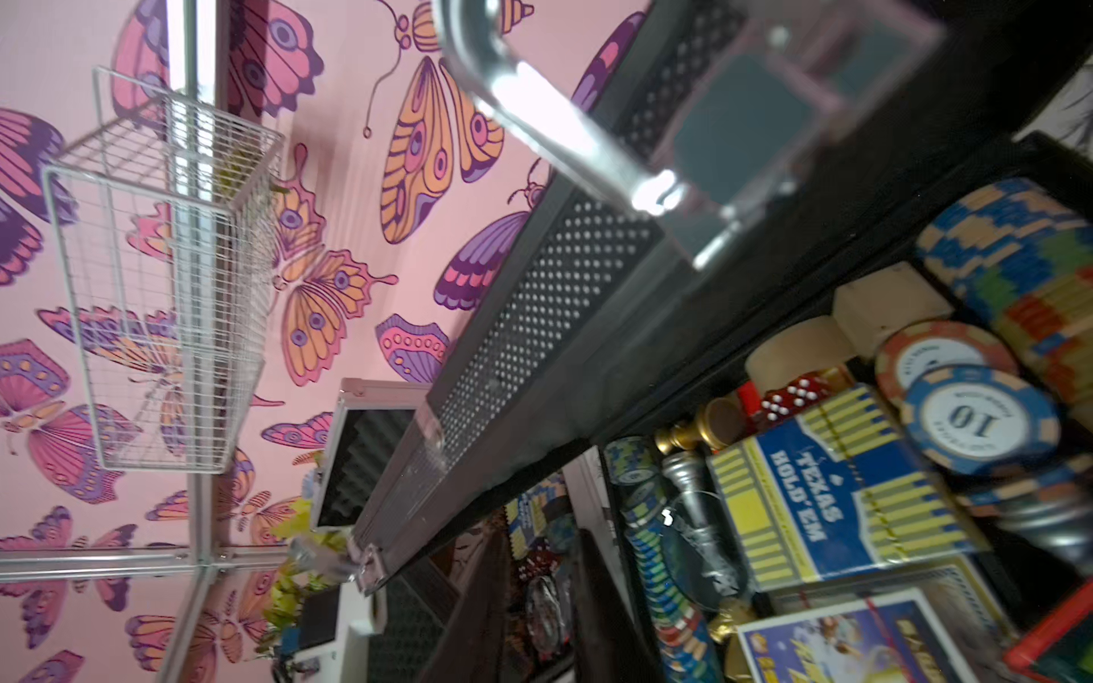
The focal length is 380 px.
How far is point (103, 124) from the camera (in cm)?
31.2
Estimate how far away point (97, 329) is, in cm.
44.8
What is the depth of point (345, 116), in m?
0.379
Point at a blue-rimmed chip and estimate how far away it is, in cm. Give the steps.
Position in the image: (981, 420)
Endpoints: (977, 475), (983, 367)
Span in pixels = √((983 − 977)² + (475 − 367)²) = 108 px
Actual span ≈ 3.6 cm
Distance from the camera = focal length × actual span ÷ span in pixels = 380 × 3.6 ÷ 108 = 12.7 cm
